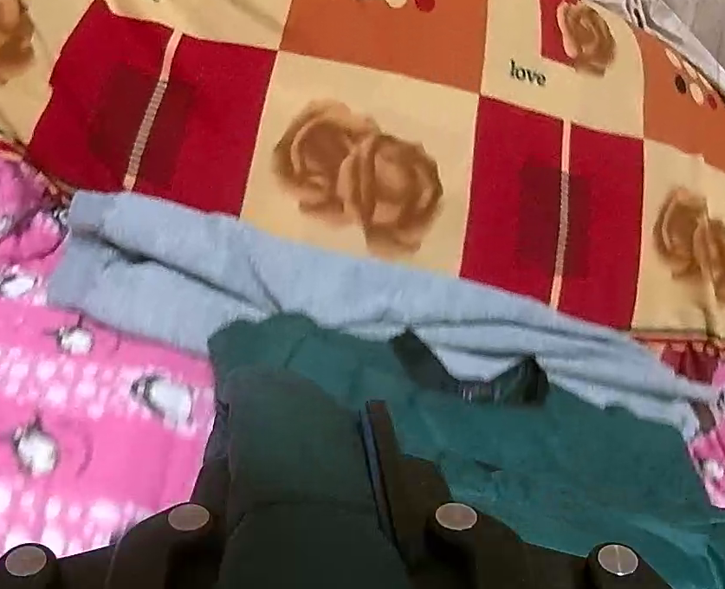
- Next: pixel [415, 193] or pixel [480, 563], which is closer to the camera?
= pixel [480, 563]
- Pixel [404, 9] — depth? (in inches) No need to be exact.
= 25
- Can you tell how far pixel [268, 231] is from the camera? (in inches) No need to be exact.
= 24
